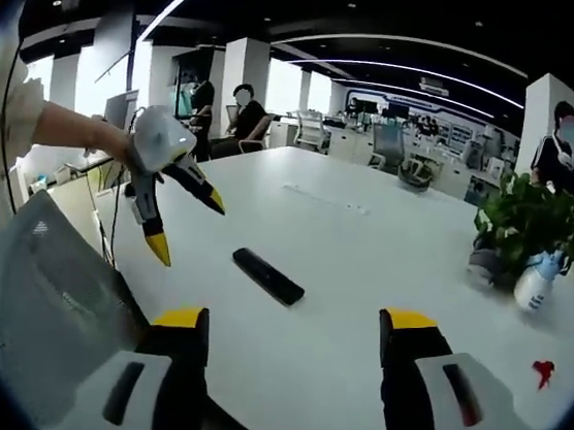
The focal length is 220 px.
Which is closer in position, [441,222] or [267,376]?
[267,376]

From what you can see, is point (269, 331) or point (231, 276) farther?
point (231, 276)

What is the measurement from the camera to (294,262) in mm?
412

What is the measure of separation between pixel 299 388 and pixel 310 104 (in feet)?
20.238

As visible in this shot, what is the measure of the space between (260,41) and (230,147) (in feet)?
11.262

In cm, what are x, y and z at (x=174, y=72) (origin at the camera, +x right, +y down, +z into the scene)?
(-110.4, -137.7, 156.9)

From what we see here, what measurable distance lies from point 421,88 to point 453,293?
6194 millimetres

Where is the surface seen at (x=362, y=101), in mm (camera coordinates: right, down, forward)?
(1927, -2916, 4783)

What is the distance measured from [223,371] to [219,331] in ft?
0.209

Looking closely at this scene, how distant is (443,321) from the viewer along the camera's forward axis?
0.894ft

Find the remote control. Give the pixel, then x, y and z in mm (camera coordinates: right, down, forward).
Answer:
(268, 275), at (-31, 102, 355)

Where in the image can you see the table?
(379, 254)

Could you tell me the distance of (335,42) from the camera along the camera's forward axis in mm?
3536

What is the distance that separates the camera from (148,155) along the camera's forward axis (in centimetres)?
21.7

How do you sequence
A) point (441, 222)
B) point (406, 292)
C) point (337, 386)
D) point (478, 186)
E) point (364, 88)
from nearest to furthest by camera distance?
point (337, 386) < point (406, 292) < point (441, 222) < point (478, 186) < point (364, 88)

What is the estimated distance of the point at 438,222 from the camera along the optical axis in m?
0.609

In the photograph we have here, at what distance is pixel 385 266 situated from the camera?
1.347ft

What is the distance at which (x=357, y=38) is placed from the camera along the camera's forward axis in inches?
122.11

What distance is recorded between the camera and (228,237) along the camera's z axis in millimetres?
463
